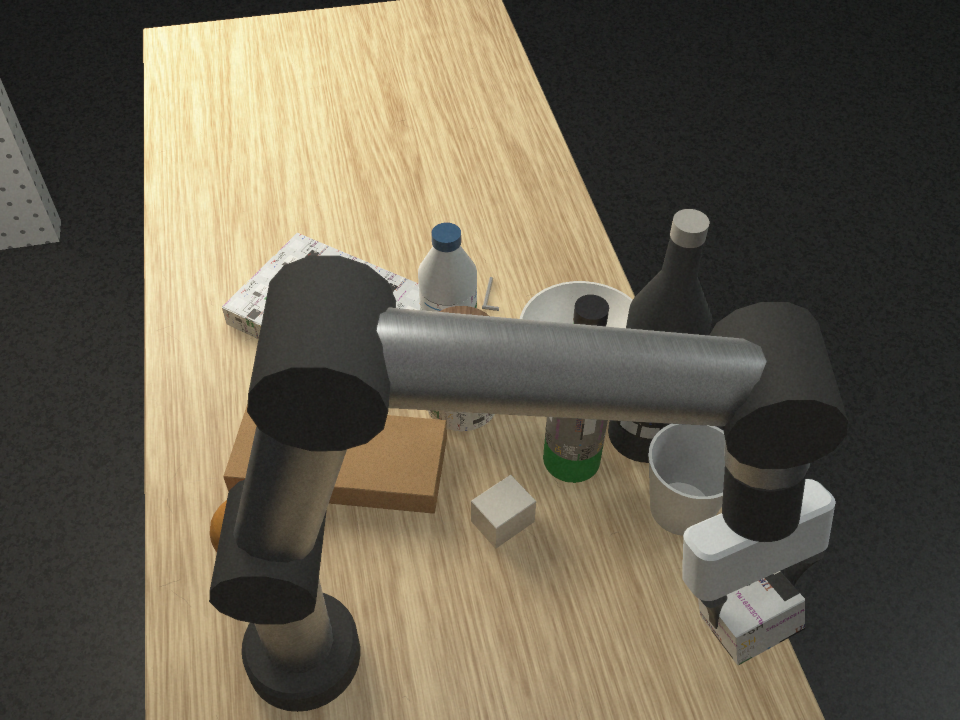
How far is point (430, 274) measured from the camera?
1006 millimetres

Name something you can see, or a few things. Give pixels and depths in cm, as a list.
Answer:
- box [758, 617]: 78.2 cm

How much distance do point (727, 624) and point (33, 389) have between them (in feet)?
5.98

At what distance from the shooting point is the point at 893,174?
2657 millimetres

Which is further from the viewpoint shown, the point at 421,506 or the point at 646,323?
the point at 421,506

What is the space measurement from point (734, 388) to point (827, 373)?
6.5 cm

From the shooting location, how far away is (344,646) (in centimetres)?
85.7

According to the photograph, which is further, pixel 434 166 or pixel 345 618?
pixel 434 166

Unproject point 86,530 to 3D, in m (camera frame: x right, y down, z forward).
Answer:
(-0.776, 0.336, 1.937)

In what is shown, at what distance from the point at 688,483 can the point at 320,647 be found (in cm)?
40.5

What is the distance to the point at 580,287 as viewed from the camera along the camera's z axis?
1.14 metres

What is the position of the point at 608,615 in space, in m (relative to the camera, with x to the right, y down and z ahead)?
(0.120, 0.238, 0.914)

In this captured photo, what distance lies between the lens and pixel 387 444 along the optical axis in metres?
1.00

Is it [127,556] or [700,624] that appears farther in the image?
[127,556]

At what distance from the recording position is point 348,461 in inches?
38.78

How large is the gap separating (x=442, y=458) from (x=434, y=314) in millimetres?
456

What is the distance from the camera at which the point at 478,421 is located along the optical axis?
1.04 meters

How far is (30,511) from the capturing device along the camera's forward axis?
196.4 cm
